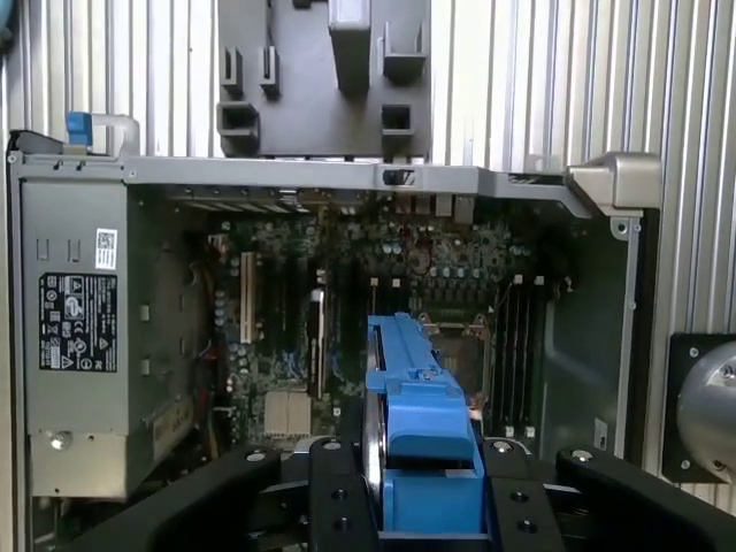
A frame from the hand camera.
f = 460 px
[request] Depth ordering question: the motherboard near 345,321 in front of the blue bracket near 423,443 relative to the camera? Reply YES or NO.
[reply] NO
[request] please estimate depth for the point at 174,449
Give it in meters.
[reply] Around 0.374 m.
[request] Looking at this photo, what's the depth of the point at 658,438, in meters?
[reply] It's roughly 0.480 m from the lens.
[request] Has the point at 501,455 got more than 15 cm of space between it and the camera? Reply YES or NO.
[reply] NO
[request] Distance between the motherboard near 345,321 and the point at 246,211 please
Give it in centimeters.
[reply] They're about 13.6 cm apart.
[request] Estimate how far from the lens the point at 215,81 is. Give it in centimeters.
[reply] About 44.4 cm.
